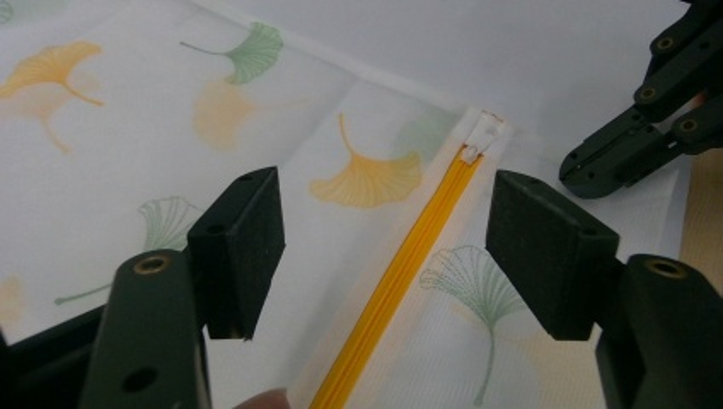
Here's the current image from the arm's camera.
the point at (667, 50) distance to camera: 15.4 cm
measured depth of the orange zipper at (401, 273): 15.4 cm
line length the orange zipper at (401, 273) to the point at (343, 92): 11.0 cm
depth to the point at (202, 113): 19.5 cm
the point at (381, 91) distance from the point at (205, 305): 16.5 cm
